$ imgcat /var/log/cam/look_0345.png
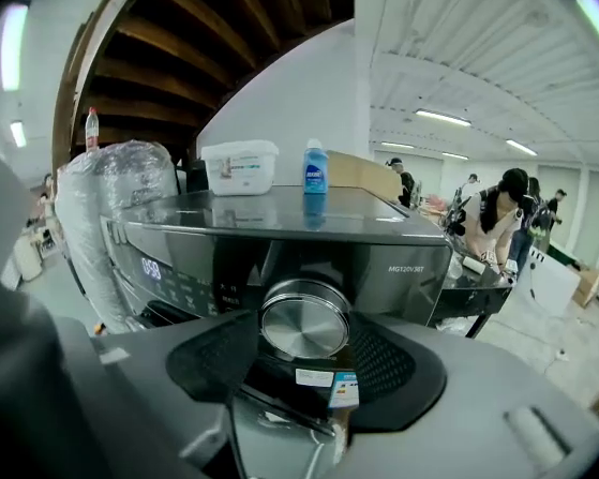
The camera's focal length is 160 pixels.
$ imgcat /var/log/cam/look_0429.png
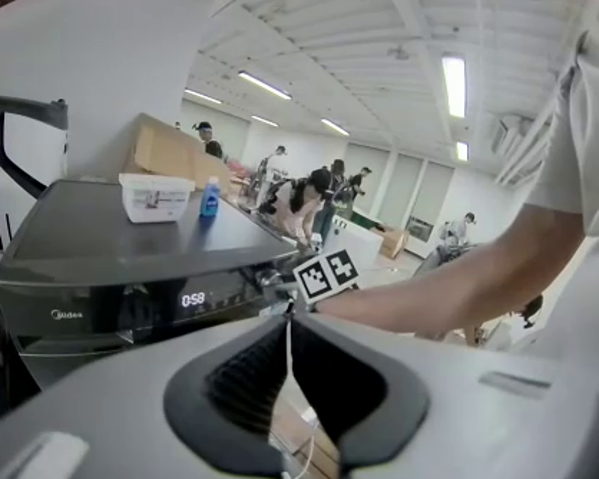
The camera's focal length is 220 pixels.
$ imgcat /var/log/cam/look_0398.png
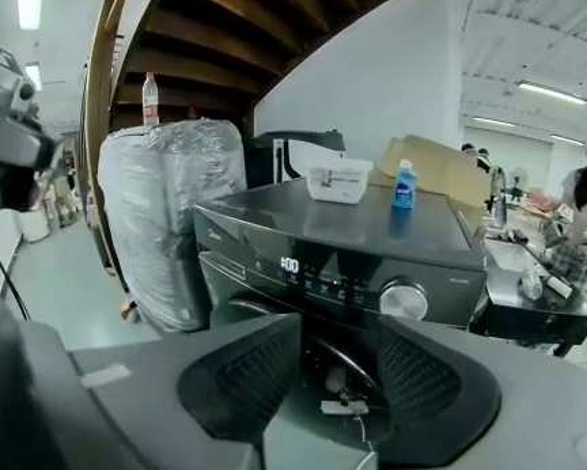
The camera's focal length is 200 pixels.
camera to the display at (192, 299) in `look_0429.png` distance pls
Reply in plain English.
Close to 13.5 in.

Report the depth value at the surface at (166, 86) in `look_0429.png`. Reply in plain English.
45.7 in, roughly.

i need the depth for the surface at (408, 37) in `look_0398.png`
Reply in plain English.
The depth is 37.6 in.

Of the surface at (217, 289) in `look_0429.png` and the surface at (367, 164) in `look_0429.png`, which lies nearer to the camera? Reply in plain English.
It's the surface at (217, 289) in `look_0429.png`.

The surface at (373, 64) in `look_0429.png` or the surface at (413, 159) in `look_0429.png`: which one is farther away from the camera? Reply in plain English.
I think the surface at (413, 159) in `look_0429.png`.

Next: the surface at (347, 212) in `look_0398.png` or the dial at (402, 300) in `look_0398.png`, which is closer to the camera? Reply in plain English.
It's the dial at (402, 300) in `look_0398.png`.

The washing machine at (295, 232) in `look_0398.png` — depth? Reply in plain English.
About 12.4 in from the camera.

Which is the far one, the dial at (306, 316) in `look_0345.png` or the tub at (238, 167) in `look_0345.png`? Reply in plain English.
The tub, by depth.

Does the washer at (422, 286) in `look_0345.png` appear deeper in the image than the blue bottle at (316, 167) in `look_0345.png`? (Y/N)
N

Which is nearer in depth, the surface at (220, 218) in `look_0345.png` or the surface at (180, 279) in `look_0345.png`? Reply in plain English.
The surface at (220, 218) in `look_0345.png` is the nearer one.

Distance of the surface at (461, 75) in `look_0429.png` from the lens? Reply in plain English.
48.6 in, roughly.

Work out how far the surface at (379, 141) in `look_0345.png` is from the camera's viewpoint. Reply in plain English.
The surface at (379, 141) in `look_0345.png` sits about 174.9 in away.

